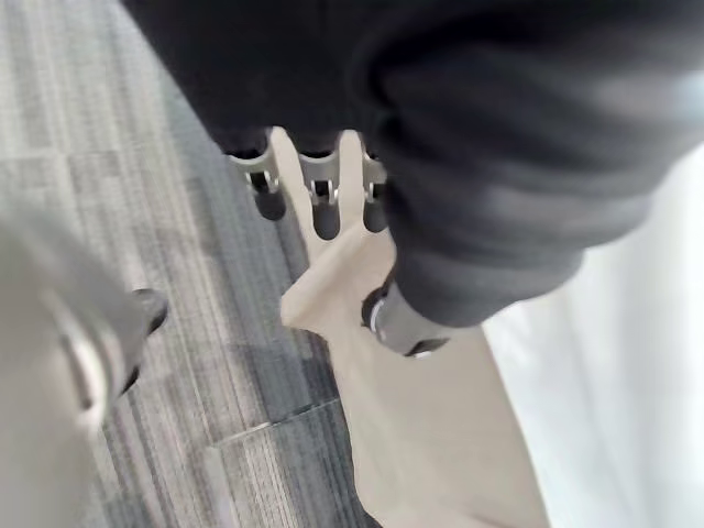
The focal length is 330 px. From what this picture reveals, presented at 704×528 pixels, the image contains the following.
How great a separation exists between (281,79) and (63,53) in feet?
2.089

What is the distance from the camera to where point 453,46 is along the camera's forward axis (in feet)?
0.151

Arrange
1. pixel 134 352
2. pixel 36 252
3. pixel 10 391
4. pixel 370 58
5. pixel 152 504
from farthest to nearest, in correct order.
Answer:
pixel 152 504 → pixel 134 352 → pixel 36 252 → pixel 10 391 → pixel 370 58

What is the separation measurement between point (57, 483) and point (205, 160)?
503 mm

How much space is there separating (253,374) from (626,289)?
0.491m

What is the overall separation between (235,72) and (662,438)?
0.182 m

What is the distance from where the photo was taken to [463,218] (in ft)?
0.203

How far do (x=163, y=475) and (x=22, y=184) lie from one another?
42.6 cm

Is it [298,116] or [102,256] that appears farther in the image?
[102,256]

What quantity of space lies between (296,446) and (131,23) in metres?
0.713

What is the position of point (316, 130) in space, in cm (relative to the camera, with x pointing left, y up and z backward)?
(1.1, 3.7, -8.5)

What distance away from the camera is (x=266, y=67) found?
6.6 cm

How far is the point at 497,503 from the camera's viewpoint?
201 millimetres

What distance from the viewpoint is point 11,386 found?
111 millimetres

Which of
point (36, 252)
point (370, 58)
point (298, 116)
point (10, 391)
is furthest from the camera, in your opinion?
point (36, 252)

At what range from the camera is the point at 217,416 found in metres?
0.481

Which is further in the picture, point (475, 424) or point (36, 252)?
point (475, 424)

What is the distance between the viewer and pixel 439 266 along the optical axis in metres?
0.076

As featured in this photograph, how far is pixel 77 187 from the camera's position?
0.452m

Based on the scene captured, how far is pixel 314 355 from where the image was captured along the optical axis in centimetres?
55.7

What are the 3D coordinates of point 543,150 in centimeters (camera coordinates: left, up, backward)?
(-2.8, 1.9, -5.0)

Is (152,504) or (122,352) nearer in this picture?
(122,352)

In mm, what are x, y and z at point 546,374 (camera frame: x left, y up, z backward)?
(-84, -45, -150)
